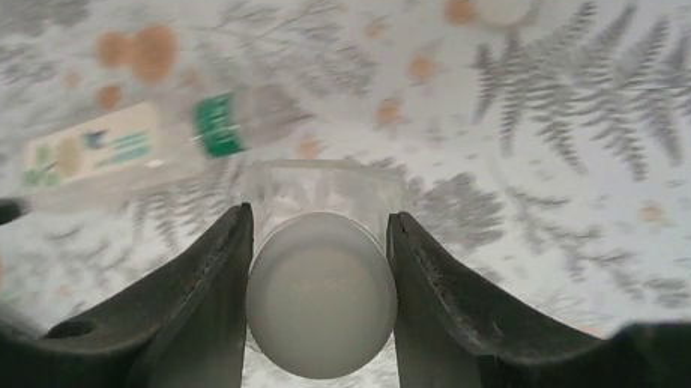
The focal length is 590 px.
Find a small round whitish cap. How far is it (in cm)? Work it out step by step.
Location: (322, 301)
Opposite edges: (321, 212), (321, 378)
Apparent span = 378 - 212 = 166 px
Physical span ~ 3.5 cm
Depth = focal length * physical span / apparent span = 590 * 3.5 / 166 = 12.4 cm
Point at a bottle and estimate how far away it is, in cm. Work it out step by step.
Location: (105, 161)
Opposite edges: (21, 189), (292, 98)
Apparent span = sqrt((292 - 21)**2 + (189 - 98)**2) = 286 px
Physical span ~ 20.5 cm
Depth = focal length * physical span / apparent span = 590 * 20.5 / 286 = 42.3 cm
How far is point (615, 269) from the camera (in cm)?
33.2
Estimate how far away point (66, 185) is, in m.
0.410
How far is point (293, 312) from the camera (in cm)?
12.3
